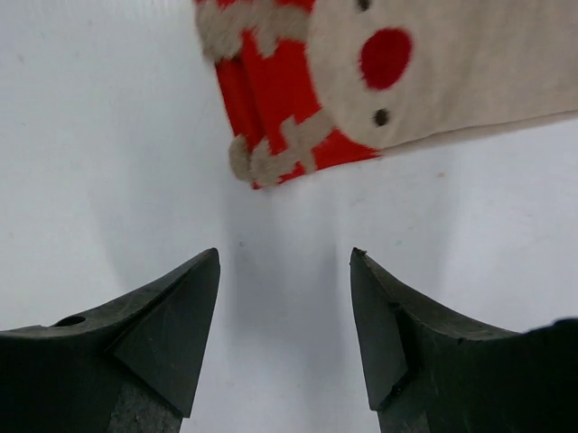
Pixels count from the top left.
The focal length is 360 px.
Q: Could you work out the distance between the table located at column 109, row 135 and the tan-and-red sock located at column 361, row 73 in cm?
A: 10.8
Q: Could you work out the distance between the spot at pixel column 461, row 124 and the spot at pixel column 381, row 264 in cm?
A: 7.9
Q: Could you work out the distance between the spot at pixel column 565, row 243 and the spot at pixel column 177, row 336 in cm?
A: 20.2
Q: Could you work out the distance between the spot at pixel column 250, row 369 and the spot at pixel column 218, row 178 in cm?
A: 12.1
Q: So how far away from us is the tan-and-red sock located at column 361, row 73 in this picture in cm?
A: 13.7
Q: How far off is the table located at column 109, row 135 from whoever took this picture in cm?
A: 15.1
